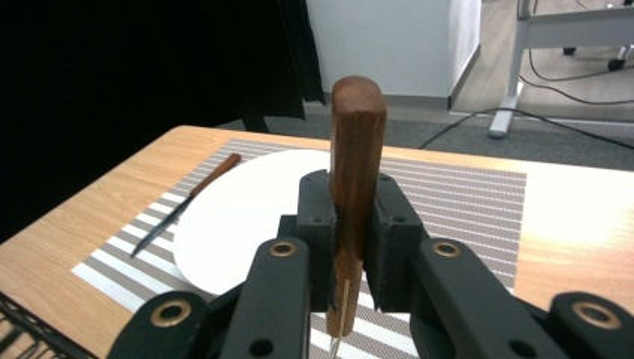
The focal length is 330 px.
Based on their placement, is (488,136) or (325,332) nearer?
(325,332)

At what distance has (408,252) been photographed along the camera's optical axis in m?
0.08

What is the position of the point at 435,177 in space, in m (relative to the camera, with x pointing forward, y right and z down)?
(0.376, 0.138, -0.002)

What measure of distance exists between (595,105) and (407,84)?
34.18 inches

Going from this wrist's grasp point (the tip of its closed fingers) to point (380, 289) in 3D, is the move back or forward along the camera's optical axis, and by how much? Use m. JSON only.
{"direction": "back", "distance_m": 0.033}

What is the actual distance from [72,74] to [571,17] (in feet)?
6.32

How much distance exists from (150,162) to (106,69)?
83.9 centimetres

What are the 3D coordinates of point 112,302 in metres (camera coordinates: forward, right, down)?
(0.338, -0.213, 0.130)

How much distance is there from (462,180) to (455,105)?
1563 millimetres

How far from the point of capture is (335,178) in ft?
0.27

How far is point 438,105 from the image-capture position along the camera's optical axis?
1746mm

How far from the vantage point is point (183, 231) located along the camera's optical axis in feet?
1.14

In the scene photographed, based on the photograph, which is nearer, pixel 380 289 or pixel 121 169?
pixel 380 289

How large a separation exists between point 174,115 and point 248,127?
411mm

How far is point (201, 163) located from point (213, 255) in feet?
0.80

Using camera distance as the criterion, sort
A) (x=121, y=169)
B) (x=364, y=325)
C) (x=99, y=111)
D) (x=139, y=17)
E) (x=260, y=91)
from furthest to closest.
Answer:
(x=260, y=91) > (x=139, y=17) > (x=99, y=111) > (x=121, y=169) > (x=364, y=325)

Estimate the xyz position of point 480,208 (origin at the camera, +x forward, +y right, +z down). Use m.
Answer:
(0.325, 0.165, 0.030)

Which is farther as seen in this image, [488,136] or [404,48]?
[404,48]

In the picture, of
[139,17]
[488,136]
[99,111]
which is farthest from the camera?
[488,136]

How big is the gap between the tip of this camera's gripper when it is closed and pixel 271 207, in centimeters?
28.6

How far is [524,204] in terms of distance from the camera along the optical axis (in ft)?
1.04

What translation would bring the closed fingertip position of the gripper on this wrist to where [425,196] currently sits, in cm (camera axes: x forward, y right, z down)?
(24.3, 11.0, 1.3)

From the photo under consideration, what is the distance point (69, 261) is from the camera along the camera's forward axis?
1.343 feet

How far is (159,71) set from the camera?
135.3 centimetres

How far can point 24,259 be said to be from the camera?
0.43 m

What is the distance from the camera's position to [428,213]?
336mm

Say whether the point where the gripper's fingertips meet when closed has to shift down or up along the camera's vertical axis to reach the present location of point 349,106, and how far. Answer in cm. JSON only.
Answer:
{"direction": "up", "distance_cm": 2.2}
